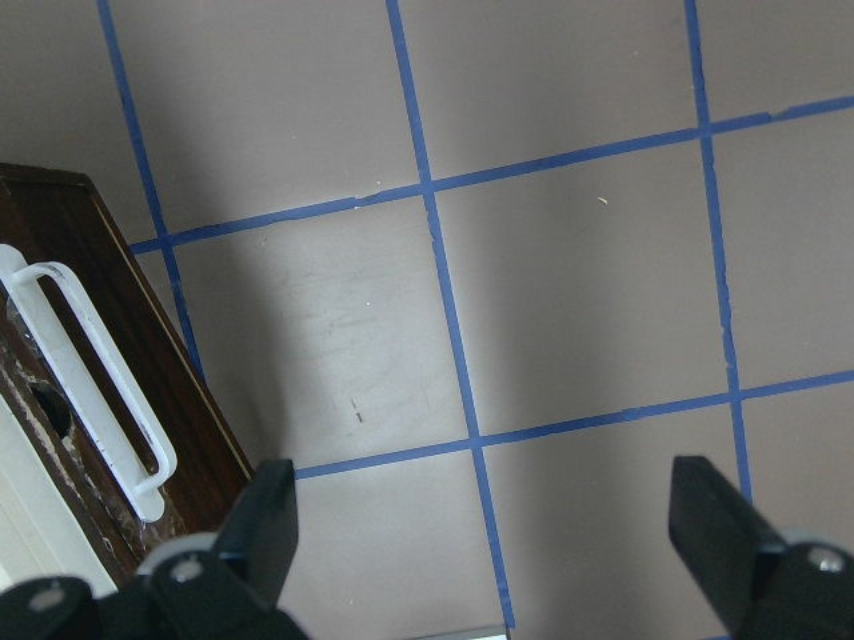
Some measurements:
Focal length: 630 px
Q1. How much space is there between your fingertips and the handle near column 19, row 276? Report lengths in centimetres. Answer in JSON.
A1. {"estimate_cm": 36.4}

